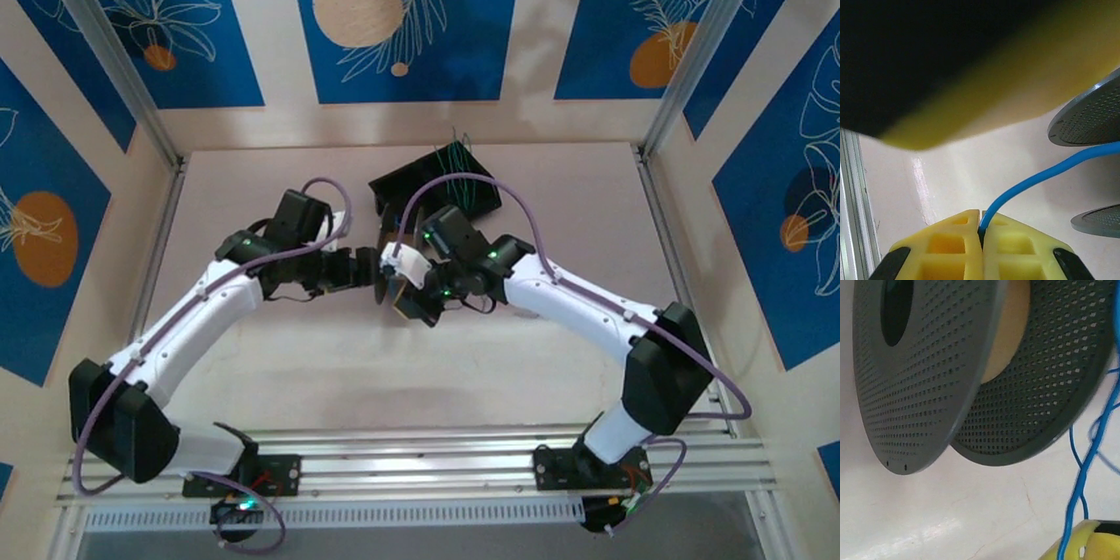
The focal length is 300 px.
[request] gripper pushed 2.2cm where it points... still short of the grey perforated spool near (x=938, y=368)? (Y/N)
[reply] Y
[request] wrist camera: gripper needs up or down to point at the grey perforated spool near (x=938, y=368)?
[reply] Move up in the image.
